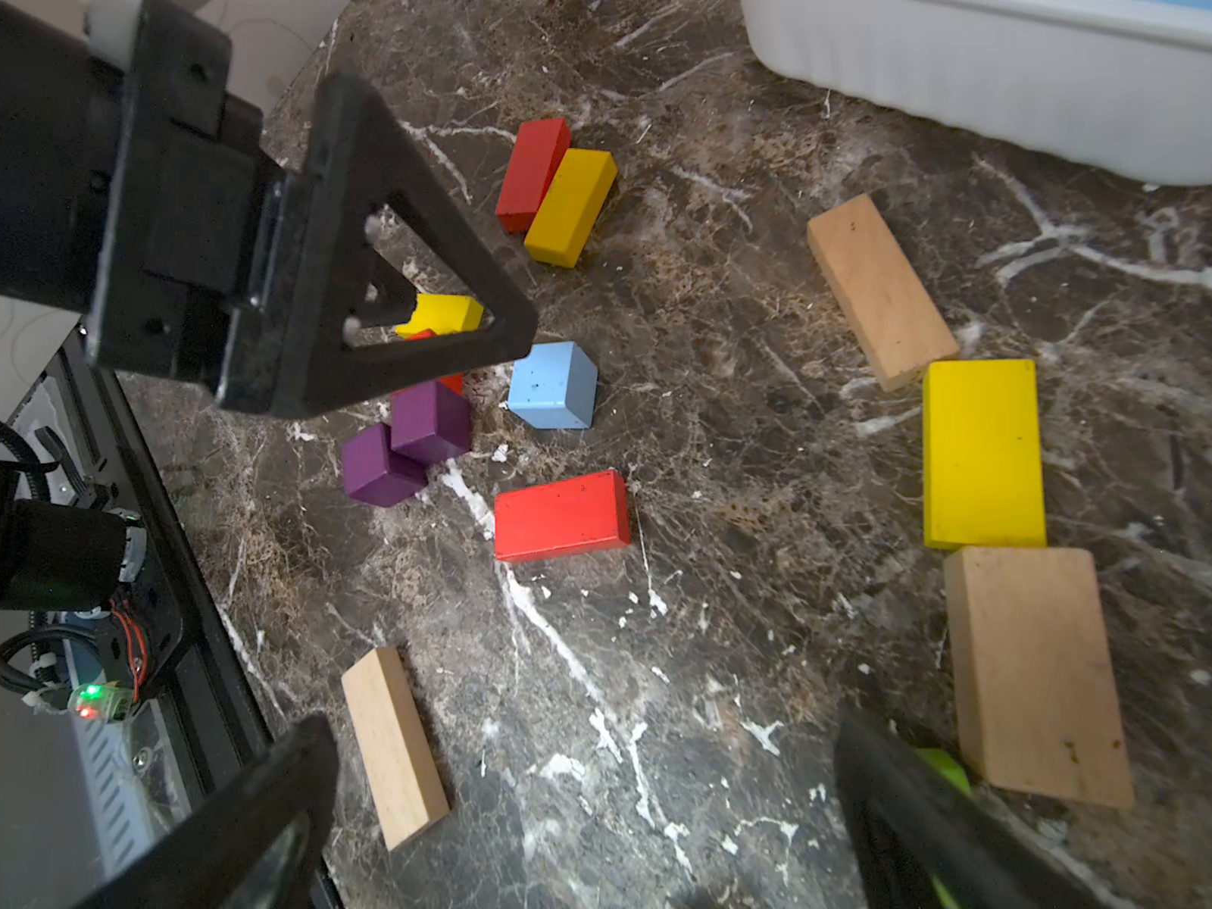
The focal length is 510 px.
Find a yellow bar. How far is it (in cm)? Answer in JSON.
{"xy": [573, 200], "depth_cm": 27.3}
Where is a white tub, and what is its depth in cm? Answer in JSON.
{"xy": [1164, 92], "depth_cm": 15.0}
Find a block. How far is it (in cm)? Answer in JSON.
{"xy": [1038, 711], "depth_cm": 13.5}
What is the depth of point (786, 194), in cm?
23.9
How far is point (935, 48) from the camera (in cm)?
18.5
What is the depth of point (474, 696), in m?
0.23
